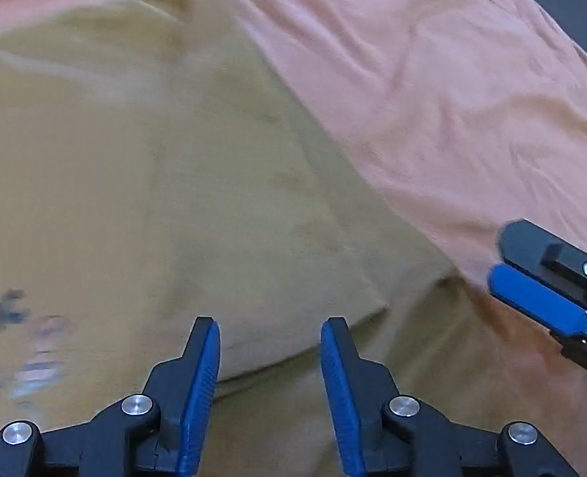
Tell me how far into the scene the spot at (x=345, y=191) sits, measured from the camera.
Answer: Approx. 18.7 centimeters
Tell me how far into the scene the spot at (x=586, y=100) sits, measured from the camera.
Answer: Approx. 30.7 centimeters
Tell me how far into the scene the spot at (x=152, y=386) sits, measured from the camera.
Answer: Approx. 8.3 centimeters
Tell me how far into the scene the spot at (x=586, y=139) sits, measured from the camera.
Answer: Approx. 27.5 centimeters
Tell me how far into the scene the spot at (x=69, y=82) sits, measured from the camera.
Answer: Approx. 17.8 centimeters
